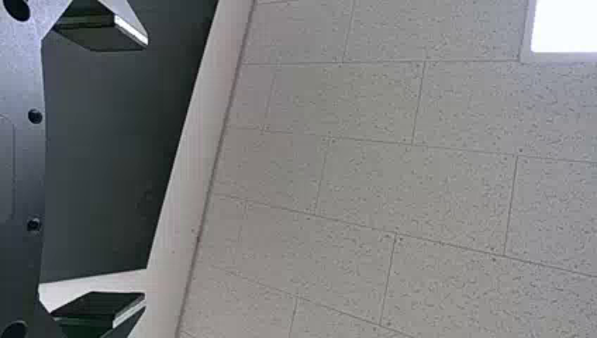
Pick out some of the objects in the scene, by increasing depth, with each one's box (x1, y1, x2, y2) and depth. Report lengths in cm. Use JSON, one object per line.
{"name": "black rectangular panel", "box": [42, 0, 215, 282], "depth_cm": 87.8}
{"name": "white ceiling light", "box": [521, 0, 597, 61], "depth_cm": 89.8}

